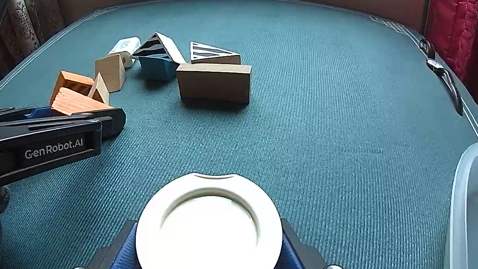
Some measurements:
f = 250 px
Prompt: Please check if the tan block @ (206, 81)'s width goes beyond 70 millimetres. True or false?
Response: false

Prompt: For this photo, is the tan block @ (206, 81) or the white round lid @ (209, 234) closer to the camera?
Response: the white round lid

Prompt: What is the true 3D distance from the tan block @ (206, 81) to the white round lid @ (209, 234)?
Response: 4.9 inches

